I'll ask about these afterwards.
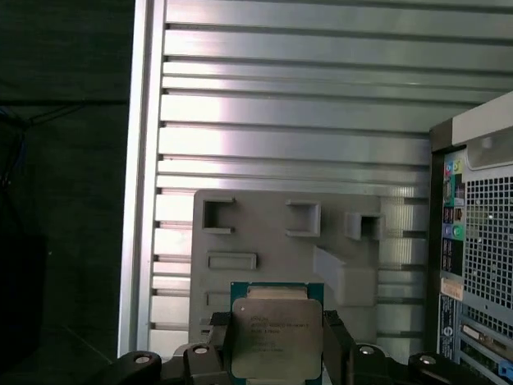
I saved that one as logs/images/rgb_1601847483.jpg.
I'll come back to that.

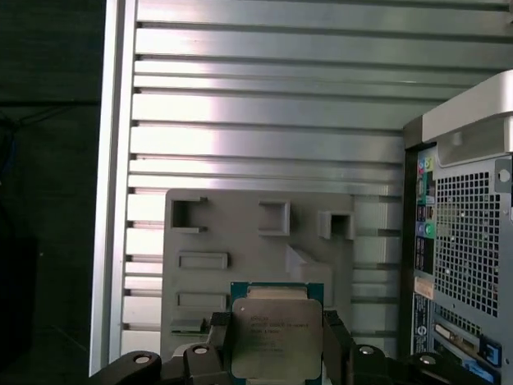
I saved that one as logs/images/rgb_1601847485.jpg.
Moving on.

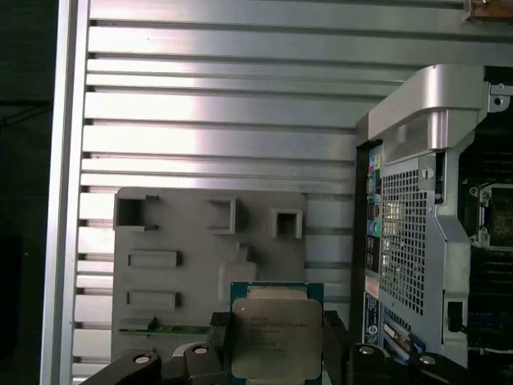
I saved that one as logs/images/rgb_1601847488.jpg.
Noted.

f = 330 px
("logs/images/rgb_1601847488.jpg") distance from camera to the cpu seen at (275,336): 5.9 inches
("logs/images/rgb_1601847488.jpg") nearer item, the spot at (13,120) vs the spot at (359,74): the spot at (359,74)
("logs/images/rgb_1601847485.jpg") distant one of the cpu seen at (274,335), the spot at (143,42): the spot at (143,42)
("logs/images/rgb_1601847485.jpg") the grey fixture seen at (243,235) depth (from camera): 14.8 inches
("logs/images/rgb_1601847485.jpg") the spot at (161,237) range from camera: 15.0 inches
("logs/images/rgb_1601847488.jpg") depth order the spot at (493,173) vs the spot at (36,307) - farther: the spot at (36,307)
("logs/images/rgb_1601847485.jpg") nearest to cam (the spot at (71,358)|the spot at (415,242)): the spot at (415,242)
